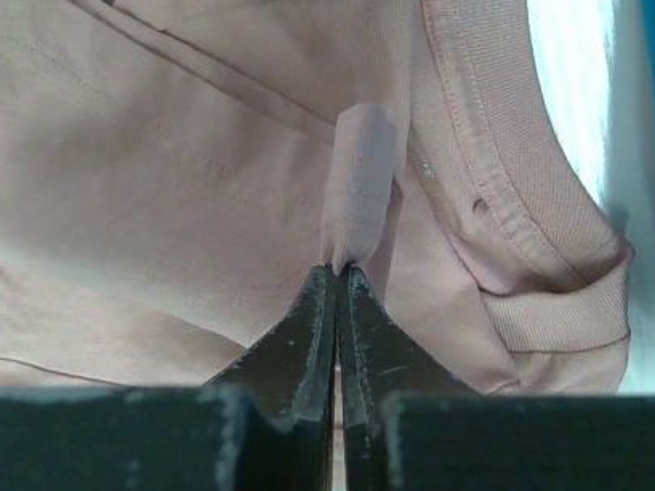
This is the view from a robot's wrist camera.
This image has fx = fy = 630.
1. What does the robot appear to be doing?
It seems to be grasping a piece of clothing, maybe to move or fold it.
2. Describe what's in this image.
A dark two-fingered gripper is pinching a fold of a dusty-pink garment with ribbed trim, lying on a pale surface with a strip of blue at the right edge.
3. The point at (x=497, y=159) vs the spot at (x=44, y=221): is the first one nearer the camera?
yes
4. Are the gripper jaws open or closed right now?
closed, tips together
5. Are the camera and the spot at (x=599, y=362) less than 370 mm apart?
yes
